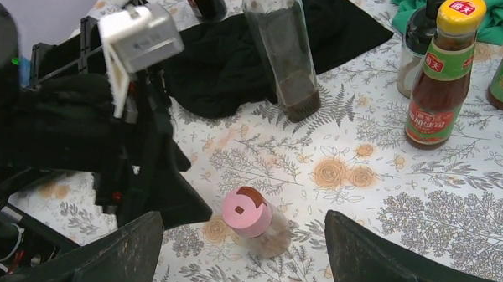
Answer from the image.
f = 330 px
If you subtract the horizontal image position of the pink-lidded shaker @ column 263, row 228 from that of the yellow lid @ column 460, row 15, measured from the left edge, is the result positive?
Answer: yes
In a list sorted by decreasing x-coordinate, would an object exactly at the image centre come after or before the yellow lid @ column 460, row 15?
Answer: after
